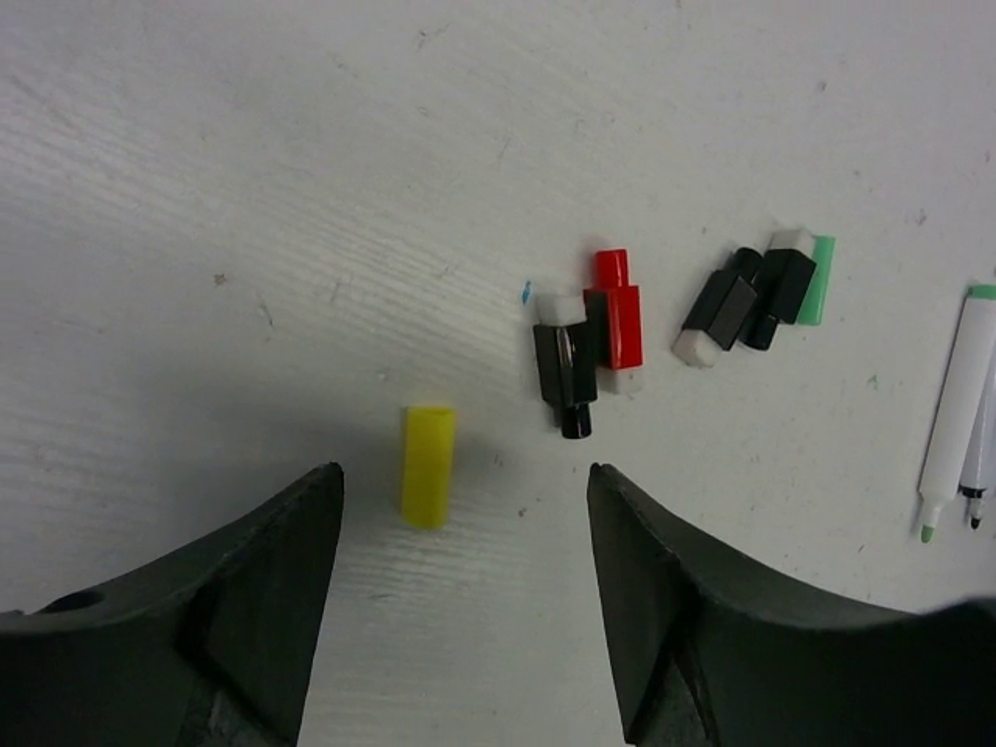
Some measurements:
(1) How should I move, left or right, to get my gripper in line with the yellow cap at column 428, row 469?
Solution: My answer: left.
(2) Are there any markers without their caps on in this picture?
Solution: Yes, there are uncapped markers at the right edge.
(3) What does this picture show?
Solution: A dark two-fingered gripper is over a marked white surface with a yellow cap-like piece, small black and red objects with white ends, a green piece and some markers.
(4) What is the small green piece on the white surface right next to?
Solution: A small black object with a white end
